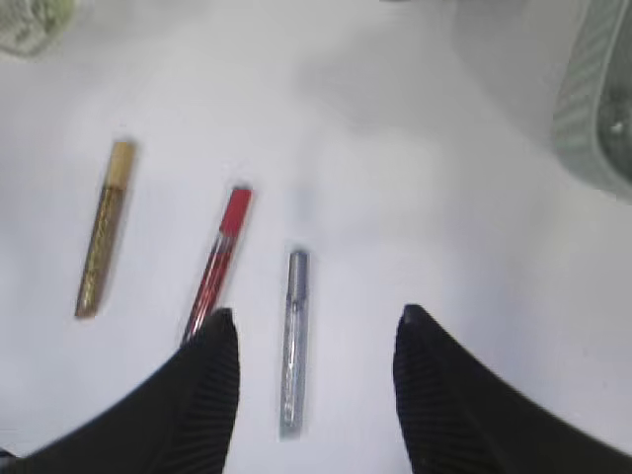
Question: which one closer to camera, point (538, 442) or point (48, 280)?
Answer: Point (538, 442) is in front.

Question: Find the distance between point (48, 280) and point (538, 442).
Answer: My estimate is 35.9 cm.

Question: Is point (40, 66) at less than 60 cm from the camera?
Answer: Yes

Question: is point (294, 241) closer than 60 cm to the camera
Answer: Yes

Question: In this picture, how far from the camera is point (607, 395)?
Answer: I'd say 31.1 cm.

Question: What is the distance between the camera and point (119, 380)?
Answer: 34.6 cm or so.

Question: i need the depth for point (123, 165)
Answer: The camera is 33.2 cm from point (123, 165).

